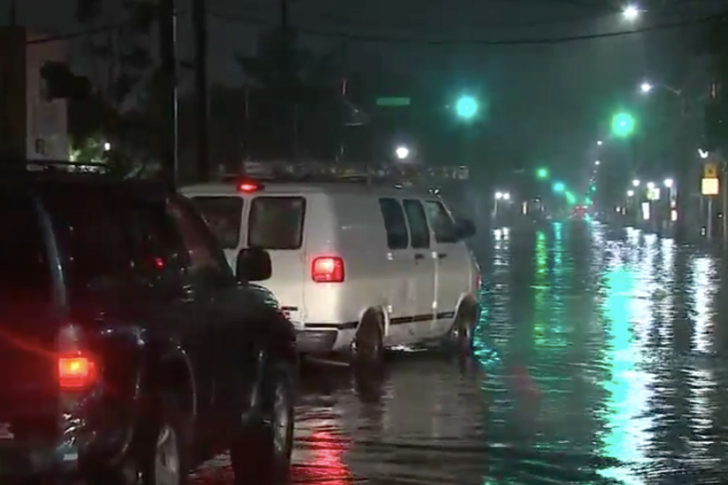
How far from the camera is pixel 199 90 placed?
89.5ft

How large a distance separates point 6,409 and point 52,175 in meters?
1.35

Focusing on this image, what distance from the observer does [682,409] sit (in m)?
13.8

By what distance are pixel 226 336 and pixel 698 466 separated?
3684 millimetres

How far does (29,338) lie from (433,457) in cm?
469

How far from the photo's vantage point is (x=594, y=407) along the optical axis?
13.8 meters

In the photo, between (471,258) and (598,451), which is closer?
(598,451)

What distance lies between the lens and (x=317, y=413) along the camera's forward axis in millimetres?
13602

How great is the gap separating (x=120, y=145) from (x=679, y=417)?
40697 millimetres

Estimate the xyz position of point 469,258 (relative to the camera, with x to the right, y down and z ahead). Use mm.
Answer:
(1260, 188, 18906)

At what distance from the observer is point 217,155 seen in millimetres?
55188

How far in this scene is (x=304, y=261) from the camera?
1547 centimetres

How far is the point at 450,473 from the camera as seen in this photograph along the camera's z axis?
34.8ft

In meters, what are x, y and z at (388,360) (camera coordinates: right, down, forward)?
(0.28, 1.34, 17.84)

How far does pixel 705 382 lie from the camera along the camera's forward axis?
619 inches

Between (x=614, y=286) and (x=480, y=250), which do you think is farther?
(x=480, y=250)

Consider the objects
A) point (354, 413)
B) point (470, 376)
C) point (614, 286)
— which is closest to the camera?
point (354, 413)

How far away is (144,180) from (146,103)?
49.6m

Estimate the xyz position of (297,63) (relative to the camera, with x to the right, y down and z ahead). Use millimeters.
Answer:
(-2503, -6721, 59406)

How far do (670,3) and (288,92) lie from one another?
22089 mm

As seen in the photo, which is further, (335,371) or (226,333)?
(335,371)

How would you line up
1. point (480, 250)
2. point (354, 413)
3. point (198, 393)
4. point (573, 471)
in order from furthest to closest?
point (480, 250) > point (354, 413) > point (573, 471) > point (198, 393)

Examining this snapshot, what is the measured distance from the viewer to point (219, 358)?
9.05m
